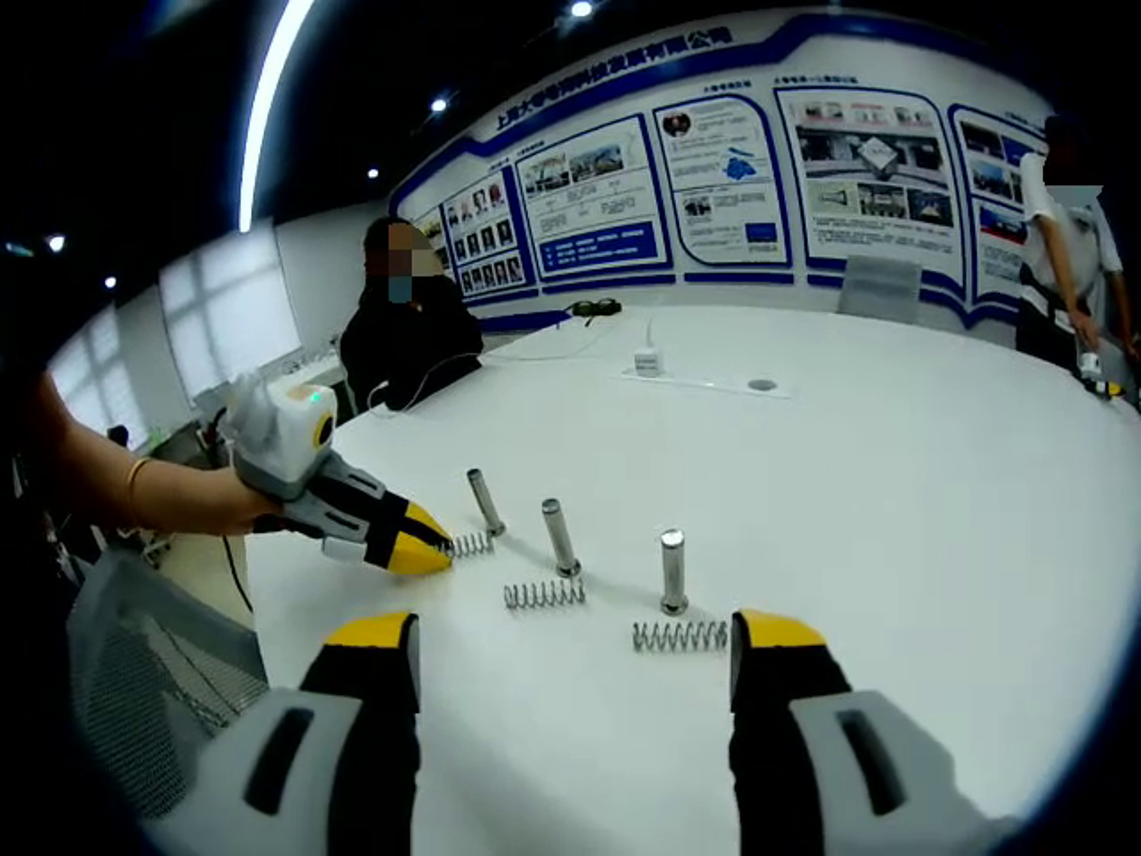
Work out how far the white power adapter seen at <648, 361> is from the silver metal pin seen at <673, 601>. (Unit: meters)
0.397 metres

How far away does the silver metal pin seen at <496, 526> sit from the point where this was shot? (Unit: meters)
0.293 metres

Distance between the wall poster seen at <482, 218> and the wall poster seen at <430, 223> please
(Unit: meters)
0.945 metres

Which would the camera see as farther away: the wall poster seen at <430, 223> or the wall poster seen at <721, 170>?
the wall poster seen at <430, 223>

